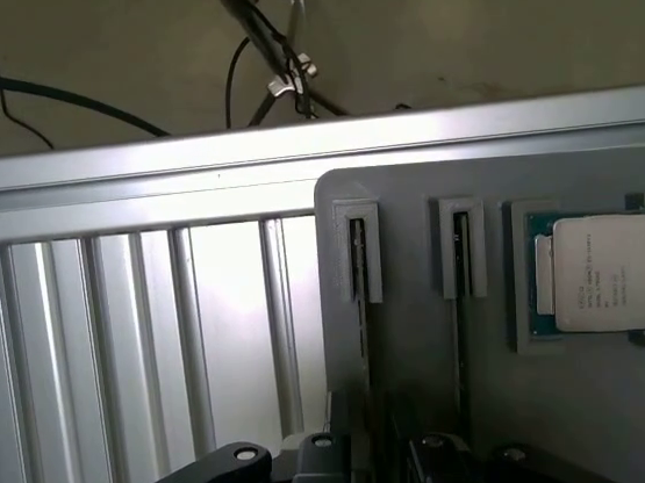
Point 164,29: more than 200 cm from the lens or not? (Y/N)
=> N
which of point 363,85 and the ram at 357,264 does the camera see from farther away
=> point 363,85
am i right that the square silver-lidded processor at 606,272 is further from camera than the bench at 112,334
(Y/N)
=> N
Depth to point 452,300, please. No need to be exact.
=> 18 cm
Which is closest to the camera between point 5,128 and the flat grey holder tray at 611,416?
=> the flat grey holder tray at 611,416
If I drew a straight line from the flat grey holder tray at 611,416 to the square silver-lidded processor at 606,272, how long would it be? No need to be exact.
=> 6 cm
